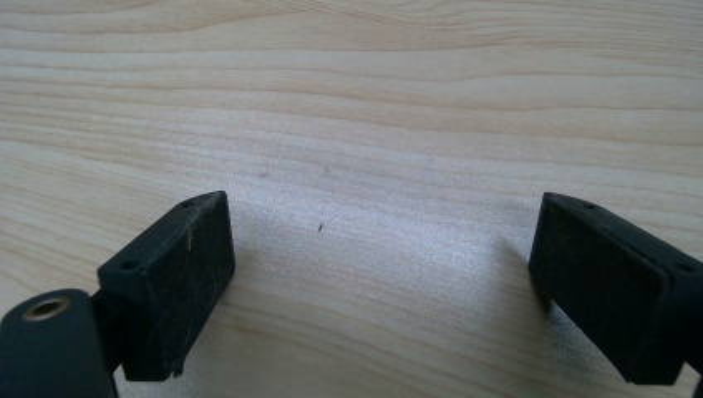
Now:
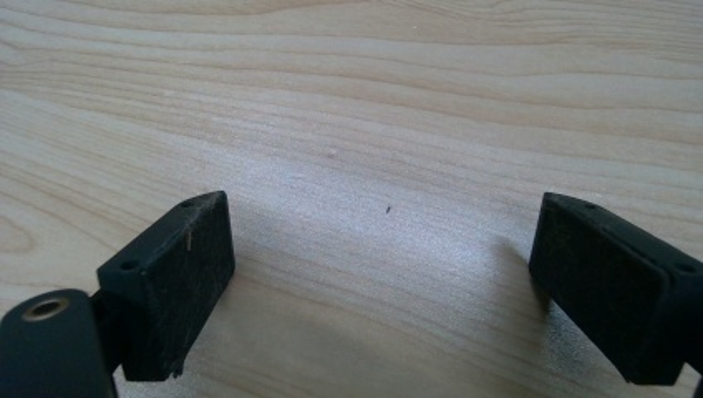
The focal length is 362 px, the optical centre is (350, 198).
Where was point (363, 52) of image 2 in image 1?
[298, 64]
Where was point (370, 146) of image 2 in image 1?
[303, 162]
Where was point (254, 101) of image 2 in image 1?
[185, 122]
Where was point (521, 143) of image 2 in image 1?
[457, 149]
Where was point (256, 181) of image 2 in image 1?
hidden
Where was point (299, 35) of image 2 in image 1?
[232, 50]
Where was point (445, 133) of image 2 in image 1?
[380, 144]
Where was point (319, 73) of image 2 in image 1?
[252, 89]
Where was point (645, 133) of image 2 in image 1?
[580, 132]
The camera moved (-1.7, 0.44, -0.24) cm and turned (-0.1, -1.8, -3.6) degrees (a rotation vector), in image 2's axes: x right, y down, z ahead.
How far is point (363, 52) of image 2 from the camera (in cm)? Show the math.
Match in image 1: (298, 64)
Lens distortion: small
Without the rotation = (298, 64) rotated by (0.1, 1.8, 3.6) degrees = (318, 61)
Disparity in x = 318 - 363 = -45 px
Pixels from centre = 318 - 350 = -32 px
Depth = (focal length × move right - pixels from centre × move ahead) / disparity = (362 × (-1.7) - (-32) × (-0.24)) / (-45) = (-615.4 - 7.68) / (-45) = -623.08 / (-45) = 13.8 cm
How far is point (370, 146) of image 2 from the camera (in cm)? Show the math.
Match in image 1: (303, 162)
Lens distortion: small
Without the rotation = (303, 162) rotated by (0.1, 1.8, 3.6) degrees = (317, 159)
Disparity in x = 317 - 370 = -53 px
Pixels from centre = 317 - 350 = -33 px
Depth = (focal length × move right - pixels from centre × move ahead) / disparity = (362 × (-1.7) - (-33) × (-0.24)) / (-53) = (-615.4 - 7.92) / (-53) = -623.32 / (-53) = 11.8 cm
